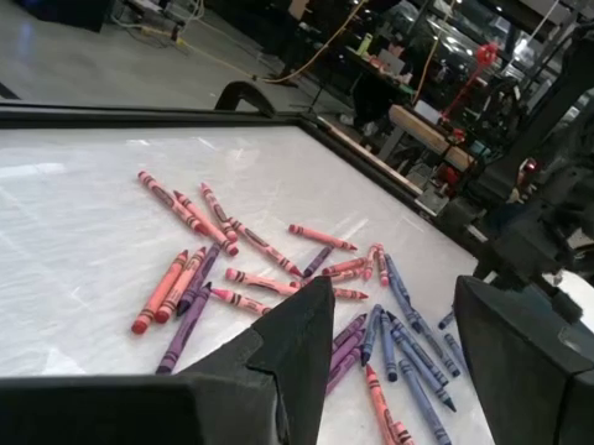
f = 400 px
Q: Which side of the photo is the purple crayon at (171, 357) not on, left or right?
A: Right
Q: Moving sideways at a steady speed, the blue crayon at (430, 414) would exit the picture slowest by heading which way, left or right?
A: Left
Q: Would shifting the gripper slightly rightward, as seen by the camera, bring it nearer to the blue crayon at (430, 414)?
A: Yes
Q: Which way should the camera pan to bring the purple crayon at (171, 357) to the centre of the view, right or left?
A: Left
